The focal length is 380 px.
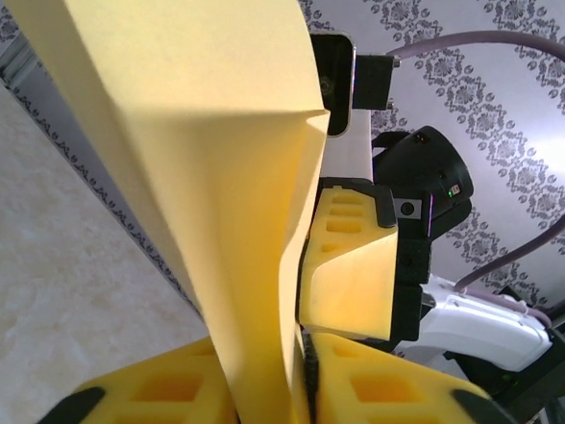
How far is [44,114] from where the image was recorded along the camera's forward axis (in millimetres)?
750

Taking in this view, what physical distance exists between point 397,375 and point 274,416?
0.079ft

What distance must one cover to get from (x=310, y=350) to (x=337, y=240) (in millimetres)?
33

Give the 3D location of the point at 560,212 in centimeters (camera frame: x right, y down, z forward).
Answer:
(49.5, 0.0, 67.6)

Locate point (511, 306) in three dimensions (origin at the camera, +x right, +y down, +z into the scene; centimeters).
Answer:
(23.3, 9.6, 38.6)

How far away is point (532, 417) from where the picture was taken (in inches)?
15.00

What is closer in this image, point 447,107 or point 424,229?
point 424,229

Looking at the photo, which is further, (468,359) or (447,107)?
(447,107)

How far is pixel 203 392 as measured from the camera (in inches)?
2.50

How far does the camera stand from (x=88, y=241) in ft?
1.910

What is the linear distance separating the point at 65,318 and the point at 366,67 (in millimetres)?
464

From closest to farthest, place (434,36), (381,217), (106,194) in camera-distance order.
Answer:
1. (381,217)
2. (434,36)
3. (106,194)

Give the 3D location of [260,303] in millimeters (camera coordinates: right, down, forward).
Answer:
(-4, 15, 62)

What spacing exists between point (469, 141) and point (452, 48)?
0.522 feet

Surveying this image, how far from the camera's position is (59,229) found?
1.791 ft

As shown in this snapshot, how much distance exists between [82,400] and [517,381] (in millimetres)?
435

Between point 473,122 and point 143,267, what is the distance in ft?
2.046

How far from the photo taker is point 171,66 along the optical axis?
0.054 m

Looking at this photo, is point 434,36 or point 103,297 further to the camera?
point 434,36

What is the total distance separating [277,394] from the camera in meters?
0.067

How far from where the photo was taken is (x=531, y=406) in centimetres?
37.4

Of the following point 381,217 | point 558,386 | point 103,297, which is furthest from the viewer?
point 103,297

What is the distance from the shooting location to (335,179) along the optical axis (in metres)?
0.161
